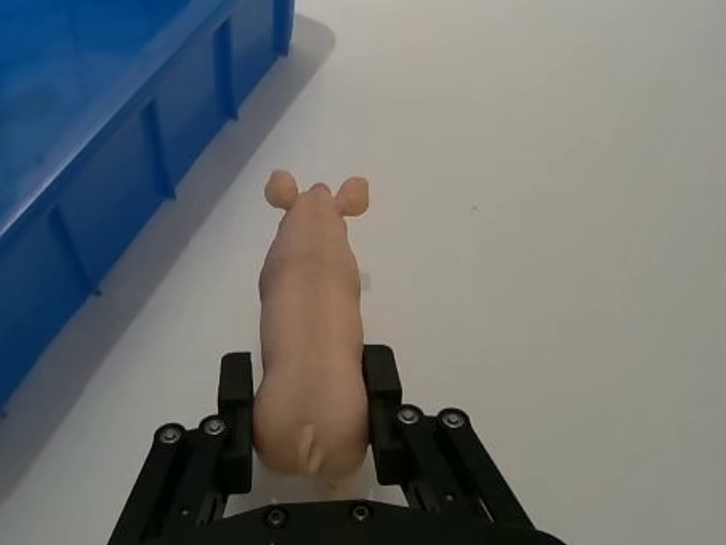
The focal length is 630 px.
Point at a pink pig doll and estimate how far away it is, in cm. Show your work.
Pixel: (313, 282)
Edge pixels: (260, 327), (363, 328)
Apparent size = √((363 − 260)² + (328 − 327)²) = 103 px
True size ≈ 2.7 cm
Distance = focal length × true size ÷ apparent size = 630 × 2.7 ÷ 103 = 16.5 cm
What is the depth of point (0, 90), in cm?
26.8
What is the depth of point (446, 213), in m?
0.246
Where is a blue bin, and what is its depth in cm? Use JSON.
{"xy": [186, 90], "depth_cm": 21.5}
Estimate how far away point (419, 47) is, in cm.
30.4
